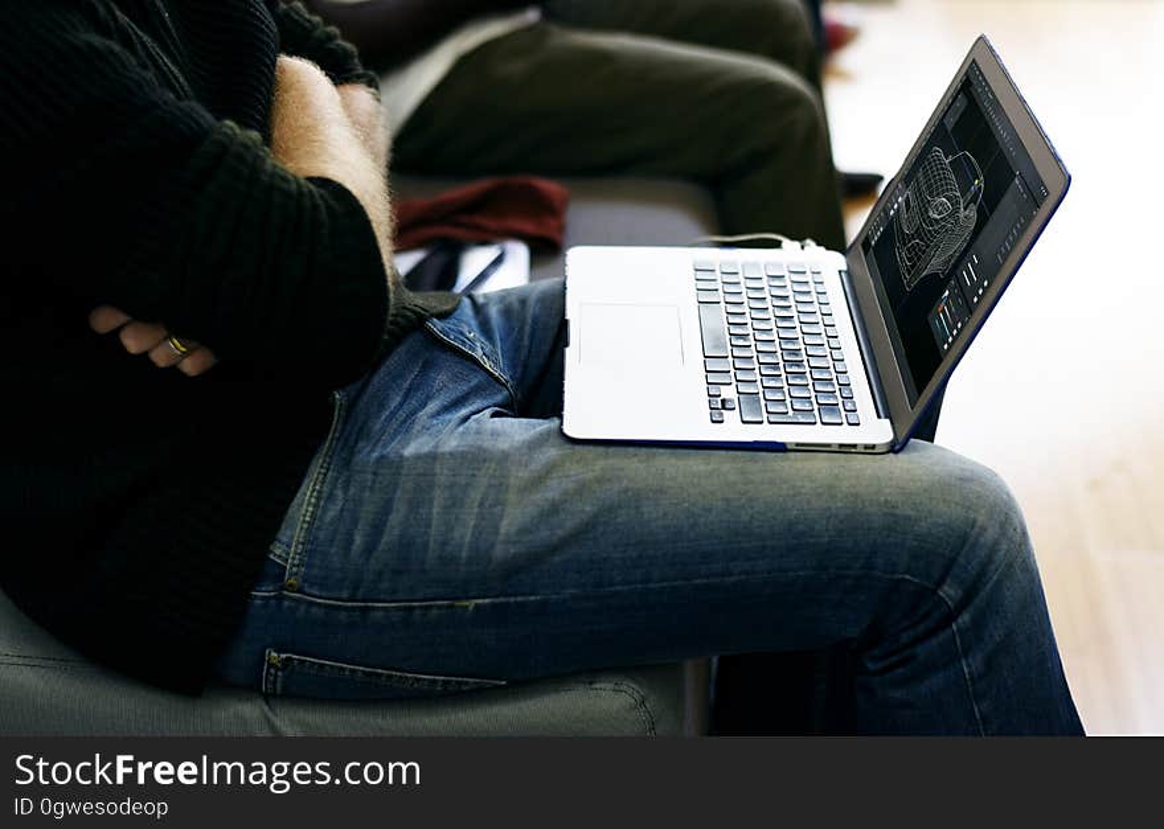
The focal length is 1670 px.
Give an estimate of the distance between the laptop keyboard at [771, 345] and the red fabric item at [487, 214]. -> 0.48 m
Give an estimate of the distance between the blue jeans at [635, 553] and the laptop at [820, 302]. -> 0.28 m
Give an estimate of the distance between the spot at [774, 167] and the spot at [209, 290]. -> 0.88 m
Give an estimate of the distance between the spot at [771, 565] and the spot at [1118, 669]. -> 0.55 m
